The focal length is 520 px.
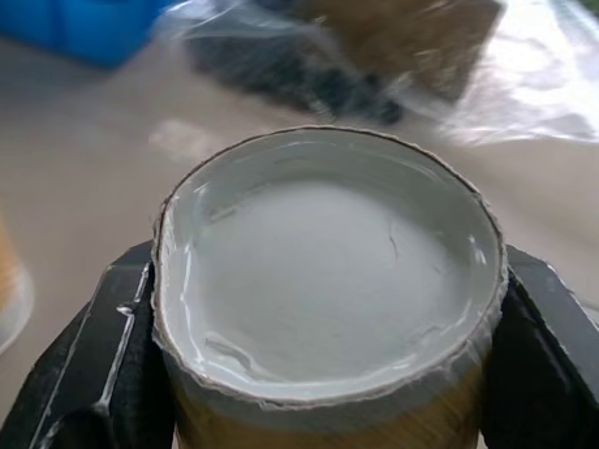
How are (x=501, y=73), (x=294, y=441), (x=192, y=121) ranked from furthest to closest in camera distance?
(x=501, y=73) > (x=192, y=121) > (x=294, y=441)

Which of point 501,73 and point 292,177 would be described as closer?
point 292,177

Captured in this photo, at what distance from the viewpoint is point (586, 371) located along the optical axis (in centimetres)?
6.2

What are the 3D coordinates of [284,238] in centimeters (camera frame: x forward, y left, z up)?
(8.2, 0.2, -0.2)

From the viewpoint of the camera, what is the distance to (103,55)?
1.012 ft

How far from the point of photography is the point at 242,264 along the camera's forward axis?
3.08 inches

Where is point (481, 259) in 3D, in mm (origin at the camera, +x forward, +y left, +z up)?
(76, -26, -5)

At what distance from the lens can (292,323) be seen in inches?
2.85

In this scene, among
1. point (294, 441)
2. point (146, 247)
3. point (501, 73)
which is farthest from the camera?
point (501, 73)

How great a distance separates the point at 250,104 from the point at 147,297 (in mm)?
269

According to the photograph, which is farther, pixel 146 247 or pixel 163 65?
pixel 163 65

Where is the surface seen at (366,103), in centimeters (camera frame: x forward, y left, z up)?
(32.9, -4.3, 7.8)

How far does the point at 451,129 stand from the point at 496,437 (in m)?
0.280

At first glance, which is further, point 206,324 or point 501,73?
point 501,73

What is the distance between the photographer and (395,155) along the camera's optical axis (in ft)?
0.291

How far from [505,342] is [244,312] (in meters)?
0.036

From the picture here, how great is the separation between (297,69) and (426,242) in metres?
0.259

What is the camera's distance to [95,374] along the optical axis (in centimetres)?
6.0

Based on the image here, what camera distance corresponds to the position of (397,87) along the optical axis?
0.340 metres

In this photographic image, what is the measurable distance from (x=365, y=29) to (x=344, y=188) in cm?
28.7

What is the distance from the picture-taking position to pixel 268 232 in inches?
3.24

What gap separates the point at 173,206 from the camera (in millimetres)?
80

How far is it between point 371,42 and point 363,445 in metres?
0.323
